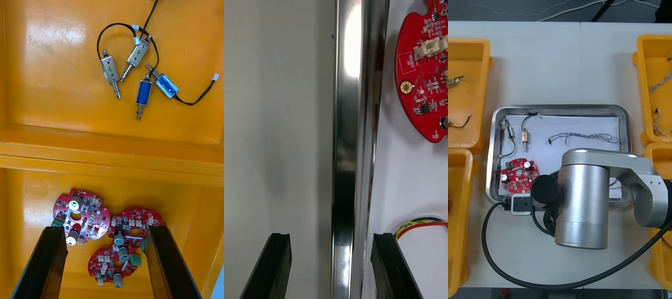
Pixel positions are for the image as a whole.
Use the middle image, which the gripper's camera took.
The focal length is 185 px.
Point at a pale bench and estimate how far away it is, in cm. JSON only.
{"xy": [275, 116], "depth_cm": 11.0}
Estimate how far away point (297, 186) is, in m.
0.121
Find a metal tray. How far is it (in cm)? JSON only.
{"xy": [350, 139], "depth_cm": 8.2}
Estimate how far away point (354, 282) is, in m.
0.105
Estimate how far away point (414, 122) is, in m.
0.095
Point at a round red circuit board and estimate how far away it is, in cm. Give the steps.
Location: (424, 70)
Edge pixels: (421, 15), (421, 134)
Size in the image = 134 - 15 = 119 px
Physical size ≈ 5.7 cm
Distance = focal length * physical size / size in the image = 185 * 5.7 / 119 = 8.9 cm
